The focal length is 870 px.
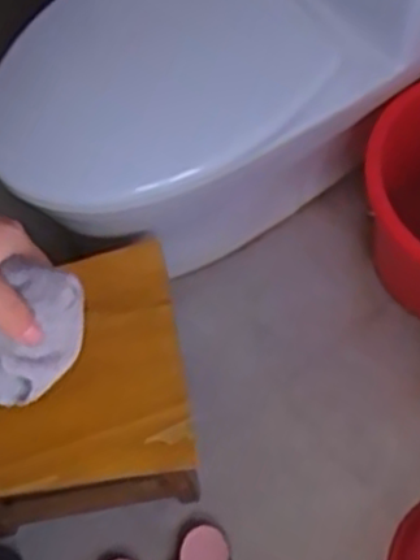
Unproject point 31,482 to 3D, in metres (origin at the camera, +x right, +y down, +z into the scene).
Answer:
(-0.212, 0.242, 1.128)

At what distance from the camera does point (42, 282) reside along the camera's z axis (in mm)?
472

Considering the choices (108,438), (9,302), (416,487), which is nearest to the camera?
(9,302)

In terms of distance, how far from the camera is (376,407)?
1448 mm

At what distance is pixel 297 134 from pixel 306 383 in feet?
1.393

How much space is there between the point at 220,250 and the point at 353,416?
35.1 centimetres

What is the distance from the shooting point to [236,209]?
140.3 centimetres

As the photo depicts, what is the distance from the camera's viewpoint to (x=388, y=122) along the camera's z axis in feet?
4.634

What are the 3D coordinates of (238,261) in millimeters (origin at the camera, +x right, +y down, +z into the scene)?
(51, -32, 1530)

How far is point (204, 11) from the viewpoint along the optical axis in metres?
1.289

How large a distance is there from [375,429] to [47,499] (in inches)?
20.15

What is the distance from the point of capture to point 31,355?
1.617ft

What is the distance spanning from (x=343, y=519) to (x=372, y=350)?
0.276 meters

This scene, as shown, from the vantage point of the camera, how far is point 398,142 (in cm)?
138.9

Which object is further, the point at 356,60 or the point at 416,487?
the point at 416,487

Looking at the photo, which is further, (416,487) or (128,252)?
(416,487)

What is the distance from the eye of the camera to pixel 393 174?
1400 millimetres

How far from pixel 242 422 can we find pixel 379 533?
0.894ft

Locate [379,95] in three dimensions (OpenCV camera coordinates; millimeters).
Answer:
(250, -274, 1263)

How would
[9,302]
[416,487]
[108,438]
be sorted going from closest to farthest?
[9,302] → [108,438] → [416,487]

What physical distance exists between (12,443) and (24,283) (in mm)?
708

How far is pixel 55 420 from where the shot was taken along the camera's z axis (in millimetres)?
1141
